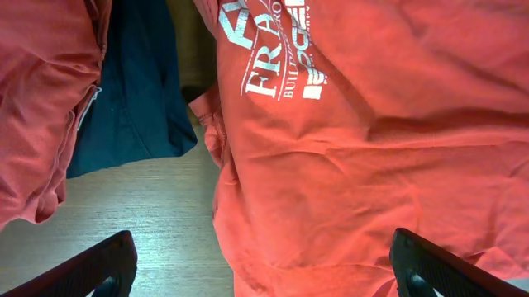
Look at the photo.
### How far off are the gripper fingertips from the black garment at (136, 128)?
14.4 cm

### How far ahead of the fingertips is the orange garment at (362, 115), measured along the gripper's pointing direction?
14.5 cm

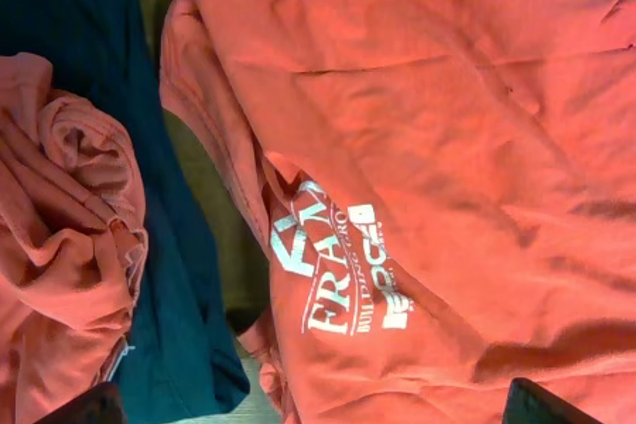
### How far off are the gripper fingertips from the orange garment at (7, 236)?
18.1 cm

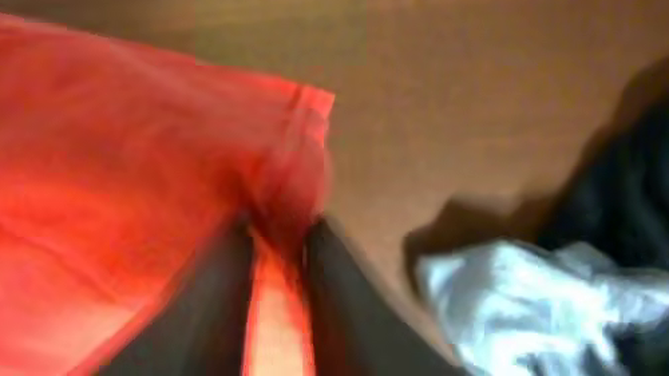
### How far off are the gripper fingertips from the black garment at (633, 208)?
38.9 cm

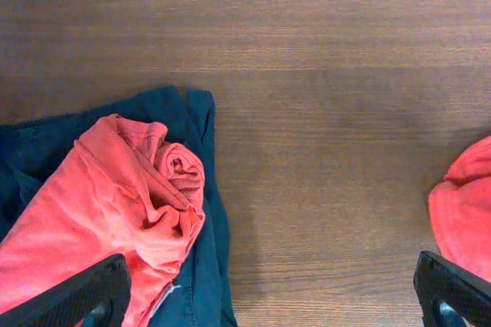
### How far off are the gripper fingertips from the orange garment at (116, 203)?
20.7 cm

